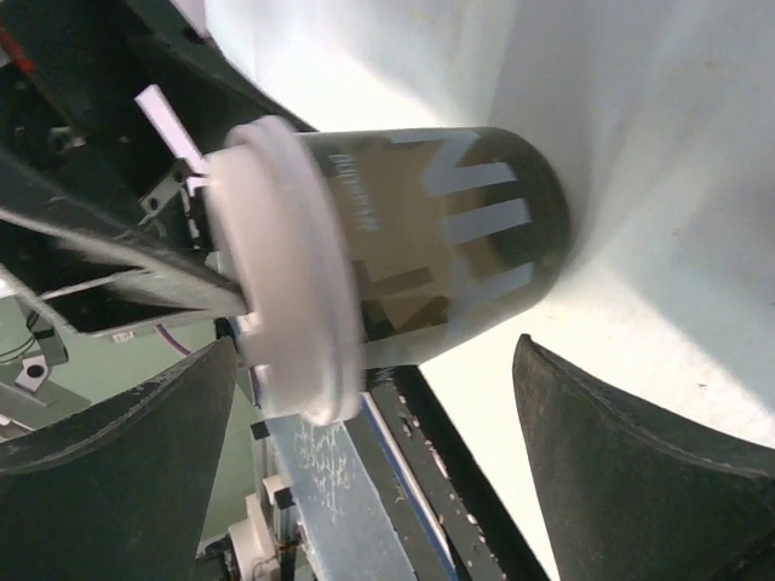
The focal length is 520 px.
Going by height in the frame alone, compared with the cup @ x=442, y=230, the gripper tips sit lower.
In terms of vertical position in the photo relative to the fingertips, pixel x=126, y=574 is further down.
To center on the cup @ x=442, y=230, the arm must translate right.
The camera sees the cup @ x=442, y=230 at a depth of 0.14 metres.
